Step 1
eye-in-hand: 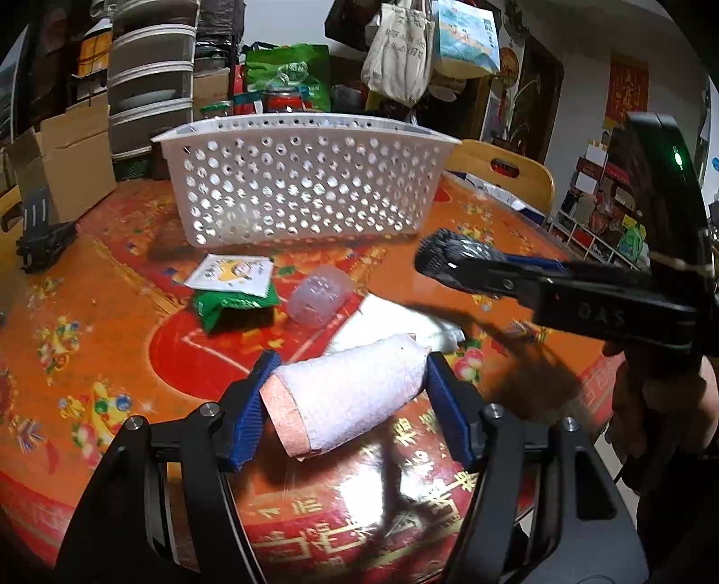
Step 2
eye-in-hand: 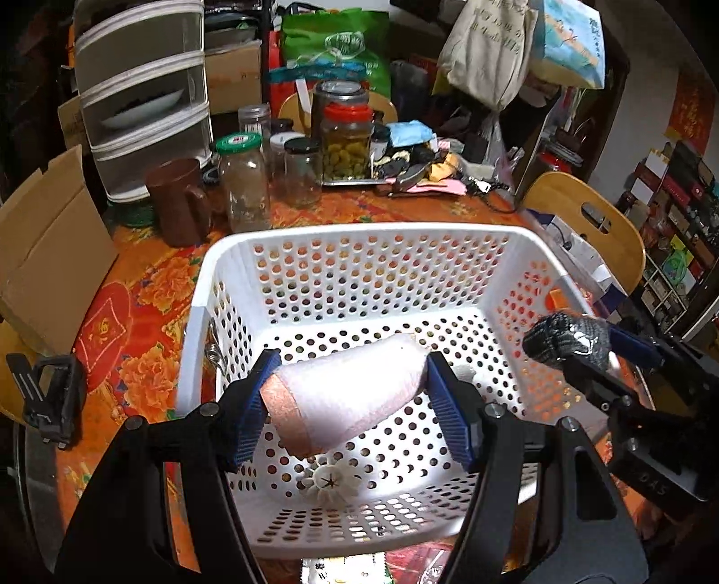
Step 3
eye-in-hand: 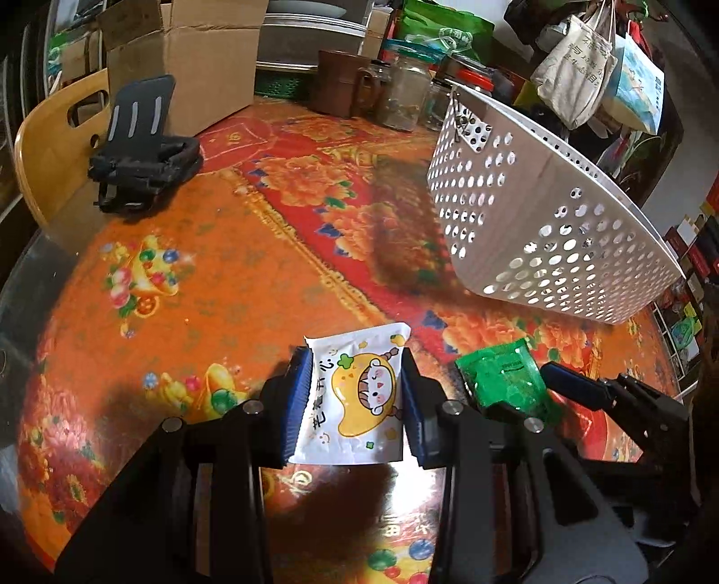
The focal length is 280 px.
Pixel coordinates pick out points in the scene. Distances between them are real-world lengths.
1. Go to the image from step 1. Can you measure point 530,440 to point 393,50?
approx. 113.6 cm
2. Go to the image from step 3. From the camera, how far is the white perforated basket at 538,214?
approx. 12.5 cm
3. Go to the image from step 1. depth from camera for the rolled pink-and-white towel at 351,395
approx. 9.6 cm
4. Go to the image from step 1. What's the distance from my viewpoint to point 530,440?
approx. 6.1 cm
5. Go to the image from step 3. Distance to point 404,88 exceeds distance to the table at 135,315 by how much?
approx. 23.2 cm
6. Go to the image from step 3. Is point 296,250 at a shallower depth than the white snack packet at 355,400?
nope
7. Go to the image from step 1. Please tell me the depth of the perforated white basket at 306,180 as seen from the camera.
approx. 24.6 cm
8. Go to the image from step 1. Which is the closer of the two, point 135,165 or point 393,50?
point 135,165
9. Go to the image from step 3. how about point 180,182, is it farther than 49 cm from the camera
nope
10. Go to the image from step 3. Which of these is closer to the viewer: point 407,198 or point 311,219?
point 311,219
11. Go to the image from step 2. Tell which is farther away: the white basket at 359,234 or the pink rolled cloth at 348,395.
the white basket
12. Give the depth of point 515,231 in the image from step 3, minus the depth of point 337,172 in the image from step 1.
-10.3 cm
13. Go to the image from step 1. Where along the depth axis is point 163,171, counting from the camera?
approx. 47.2 cm
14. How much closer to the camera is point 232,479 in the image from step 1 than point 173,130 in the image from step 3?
11.8 cm
